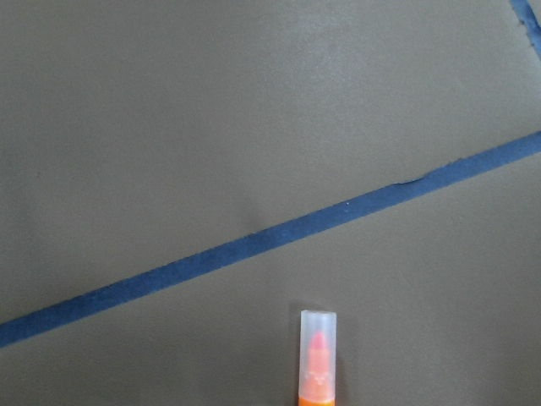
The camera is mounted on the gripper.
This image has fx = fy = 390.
point <26, 347> camera range ... 172 mm.
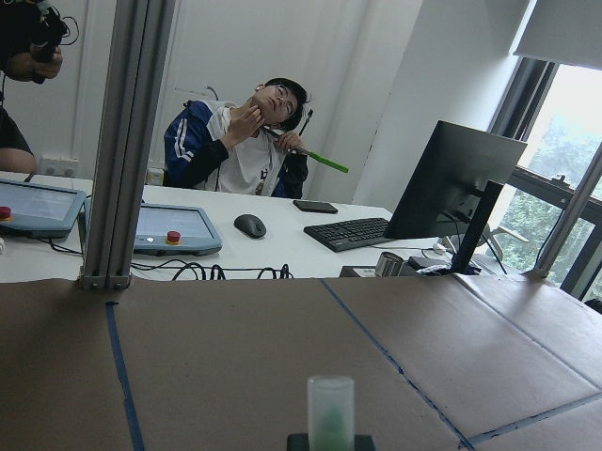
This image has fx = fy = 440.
point <66, 269> camera range ... 835 mm.
